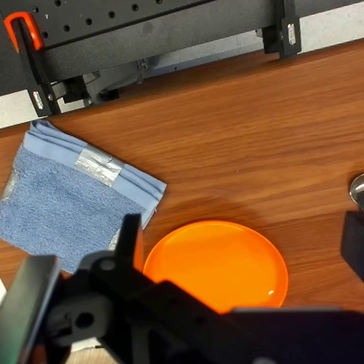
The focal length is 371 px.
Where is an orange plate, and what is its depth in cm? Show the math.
Position in the image: (217, 263)
Edge pixels: (164, 236), (286, 294)
Apparent size = sqrt((286 - 164)**2 + (294 - 236)**2) = 135 px
Physical size ~ 17.9 cm
Distance from the camera = focal length * physical size / apparent size = 371 * 17.9 / 135 = 49.2 cm
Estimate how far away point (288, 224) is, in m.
0.454
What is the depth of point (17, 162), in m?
0.415
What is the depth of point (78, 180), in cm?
42.2
